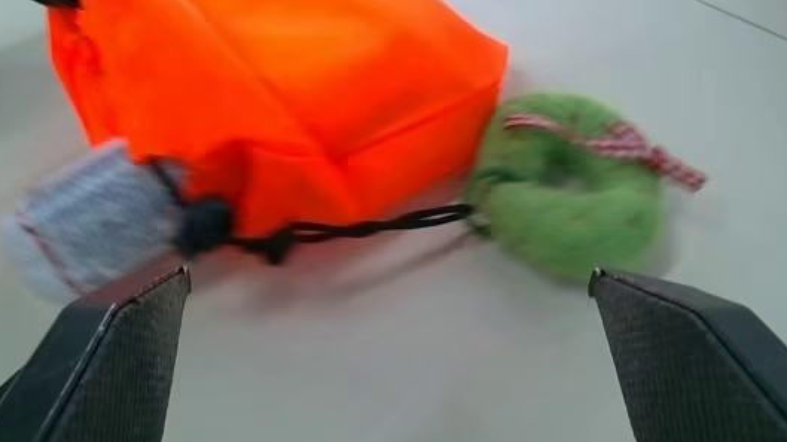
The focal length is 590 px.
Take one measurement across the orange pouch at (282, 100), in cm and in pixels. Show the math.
Actual size ≈ 16.0 cm
Opposite edges: (52, 56), (477, 138)
Size in pixels = √((477 − 52)² + (138 − 56)²) = 433 px
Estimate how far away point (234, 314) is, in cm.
18.1
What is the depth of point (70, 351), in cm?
6.6
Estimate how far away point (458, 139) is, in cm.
20.6
